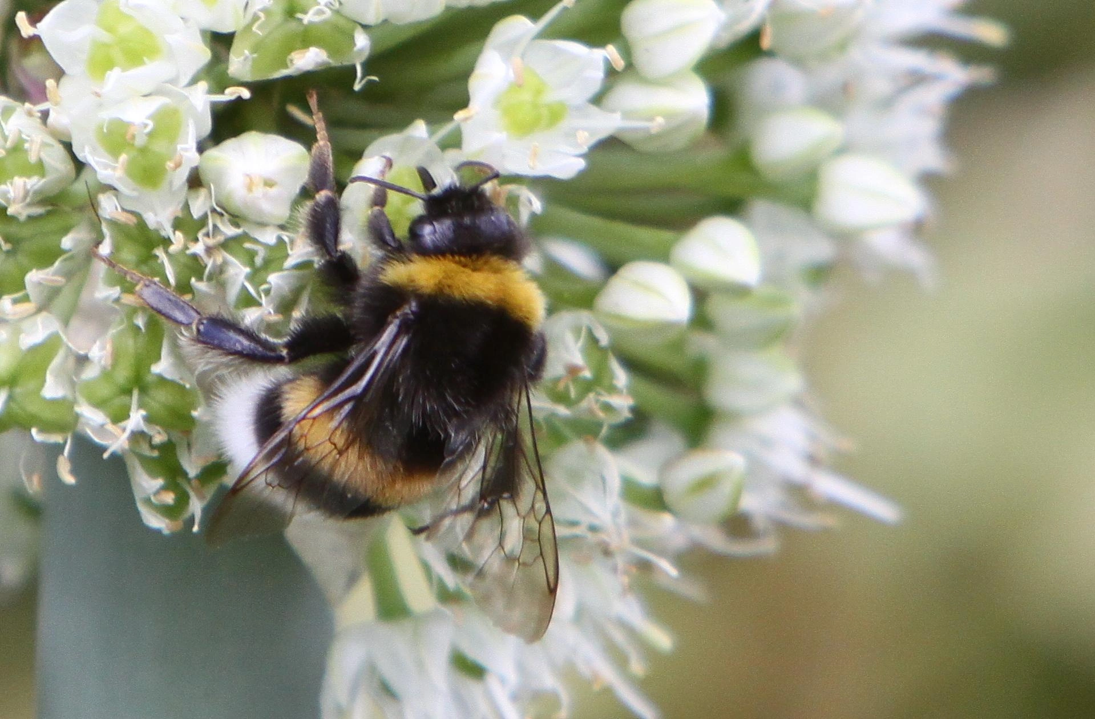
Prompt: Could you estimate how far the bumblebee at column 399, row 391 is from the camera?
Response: 7.9 centimeters

